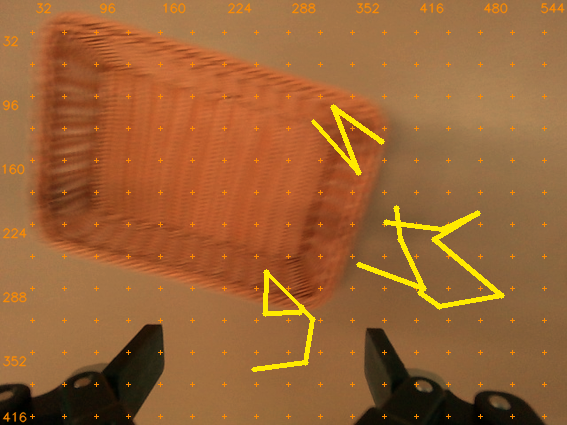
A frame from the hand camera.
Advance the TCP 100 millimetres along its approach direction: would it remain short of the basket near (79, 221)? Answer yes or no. Yes
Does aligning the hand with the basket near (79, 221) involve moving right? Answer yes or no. No
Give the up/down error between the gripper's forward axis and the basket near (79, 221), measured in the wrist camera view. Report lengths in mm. Up 34 millimetres
